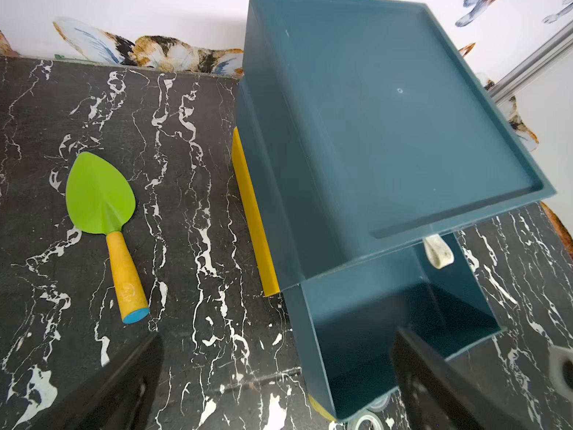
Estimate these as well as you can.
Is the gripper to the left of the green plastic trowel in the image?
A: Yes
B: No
B
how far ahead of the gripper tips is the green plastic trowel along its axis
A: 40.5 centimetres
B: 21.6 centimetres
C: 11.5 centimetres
B
